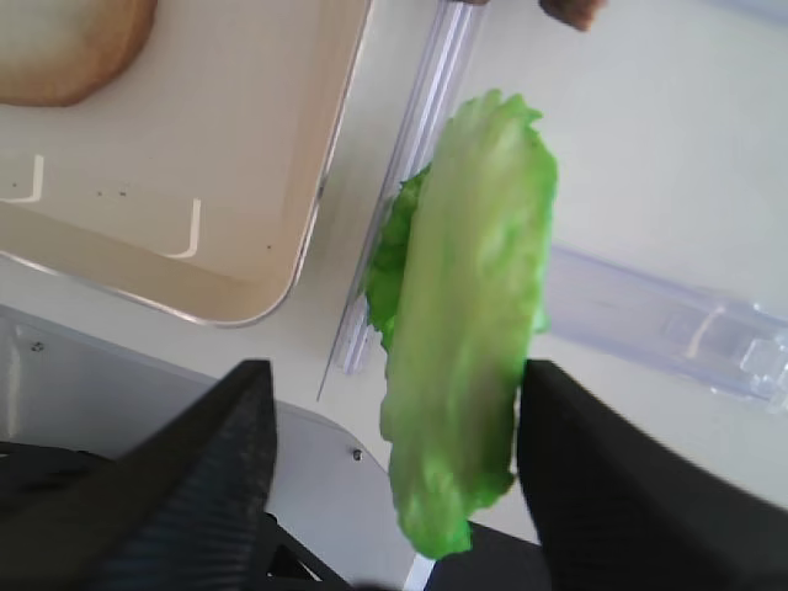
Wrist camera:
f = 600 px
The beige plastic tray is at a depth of 233 mm.
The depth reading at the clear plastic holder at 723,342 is 229 mm.
